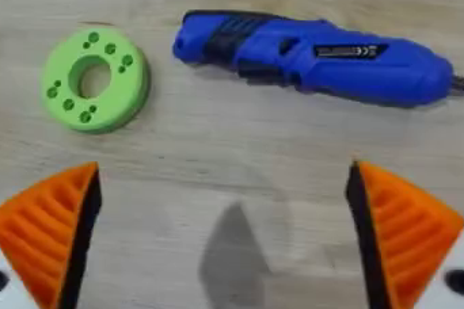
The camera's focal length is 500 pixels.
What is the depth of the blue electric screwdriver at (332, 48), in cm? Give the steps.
Actual size ~ 4.8 cm
Opposite edges: (325, 91), (336, 26)
Size in pixels = sqrt((336 - 325)**2 + (91 - 26)**2) = 66 px
Depth = focal length * actual size / size in pixels = 500 * 4.8 / 66 = 36.4 cm
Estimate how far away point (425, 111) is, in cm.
37.2
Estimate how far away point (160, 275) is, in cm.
38.4
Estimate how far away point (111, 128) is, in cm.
40.9
